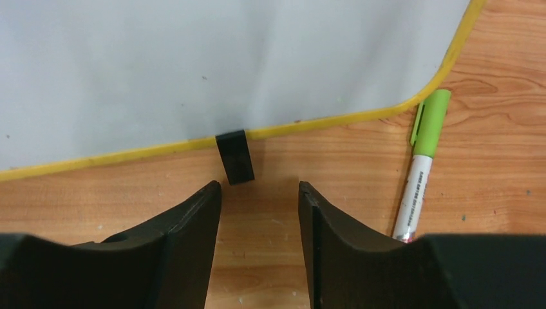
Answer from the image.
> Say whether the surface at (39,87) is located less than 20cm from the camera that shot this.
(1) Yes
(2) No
1
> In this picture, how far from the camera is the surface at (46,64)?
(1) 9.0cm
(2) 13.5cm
1
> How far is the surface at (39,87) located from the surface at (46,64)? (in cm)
1.1cm
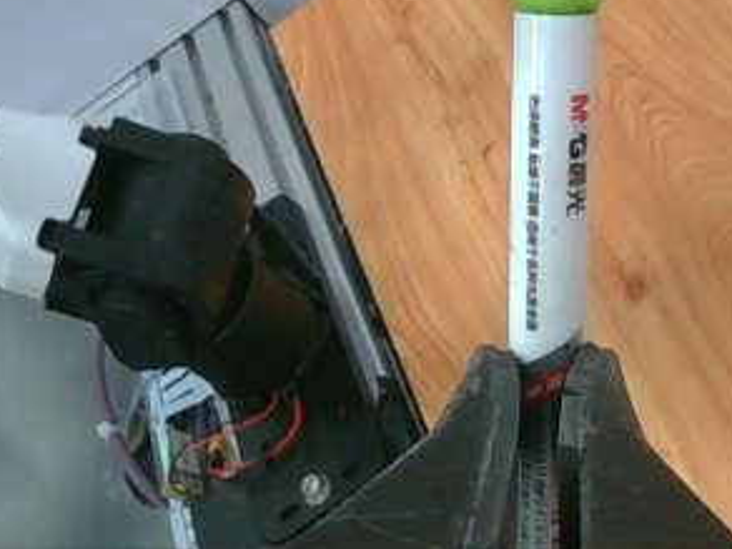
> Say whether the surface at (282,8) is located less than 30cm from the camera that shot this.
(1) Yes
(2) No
2
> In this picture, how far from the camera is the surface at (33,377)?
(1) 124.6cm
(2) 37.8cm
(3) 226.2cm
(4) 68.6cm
4
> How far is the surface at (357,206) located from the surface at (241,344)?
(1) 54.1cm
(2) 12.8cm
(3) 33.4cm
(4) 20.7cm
2
